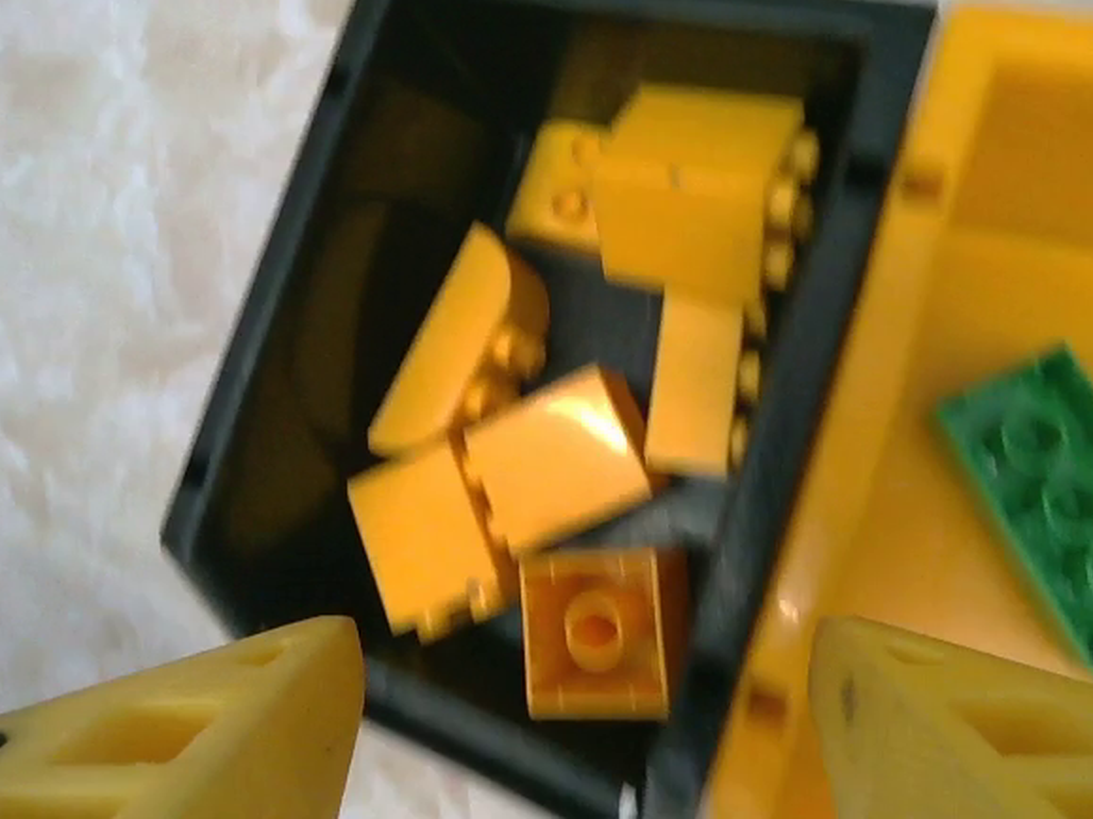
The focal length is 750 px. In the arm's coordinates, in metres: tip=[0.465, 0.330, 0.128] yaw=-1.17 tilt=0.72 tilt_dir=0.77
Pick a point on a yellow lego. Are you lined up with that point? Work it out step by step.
Yellow lego: pixel (605, 612)
Where the gripper would land if lowered straight down: (683, 603)
Error right in the image ≈ -0.017 m
Error up in the image ≈ -0.002 m
Image right, in the arm's axes = (cos(yaw), sin(yaw)) = (cos(-1.17), sin(-1.17)) = (0.390, -0.921)
Image up, in the arm's axes = (-sin(yaw), cos(yaw)) = (0.921, 0.390)
Move = error right × image right + error up × image up = -0.017 × (0.390, -0.921) + (-0.002) × (0.921, 0.390) = (-0.008, 0.015) m
New position = tip + move = (0.465, 0.330) + (-0.008, 0.015) = (0.457, 0.345) m
Length of the move = √((-0.008)² + 0.015²) = 0.017 m
Lined up (within 0.02 m)? 0.017 < 0.02, so yes
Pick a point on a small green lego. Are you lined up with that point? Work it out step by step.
Small green lego: pixel (1082, 512)
Where the gripper would land if lowered straight down: (683, 603)
Error right in the image ≈ 0.084 m
Error up in the image ≈ 0.018 m
Image right, in the arm's axes = (cos(yaw), sin(yaw)) = (cos(-1.17), sin(-1.17)) = (0.390, -0.921)
Image up, in the arm's axes = (-sin(yaw), cos(yaw)) = (0.921, 0.390)
Move = error right × image right + error up × image up = 0.084 × (0.390, -0.921) + 0.018 × (0.921, 0.390) = (0.049, -0.070) m
New position = tip + move = (0.465, 0.330) + (0.049, -0.070) = (0.514, 0.260) m
Length of the move = √(0.049² + (-0.070)²) = 0.085 m
Lined up (within 0.02 m)? 0.085 ≥ 0.02, so no
